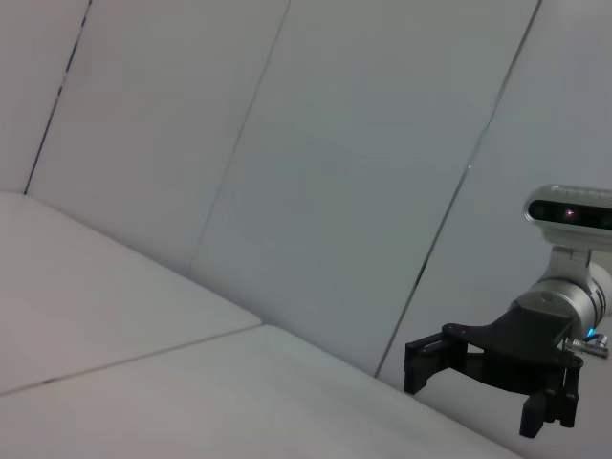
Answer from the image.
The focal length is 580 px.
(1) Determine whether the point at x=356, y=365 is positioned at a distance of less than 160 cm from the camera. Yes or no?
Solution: Yes.
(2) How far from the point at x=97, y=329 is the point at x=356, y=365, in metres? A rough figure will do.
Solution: 0.44 m.
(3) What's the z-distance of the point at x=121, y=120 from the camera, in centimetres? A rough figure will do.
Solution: 111 cm.
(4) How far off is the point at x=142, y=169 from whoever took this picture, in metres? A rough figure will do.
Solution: 1.10 m.
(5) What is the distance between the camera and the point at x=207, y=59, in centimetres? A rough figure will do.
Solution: 105 cm.
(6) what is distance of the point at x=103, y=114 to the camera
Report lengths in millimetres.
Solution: 1124 mm.
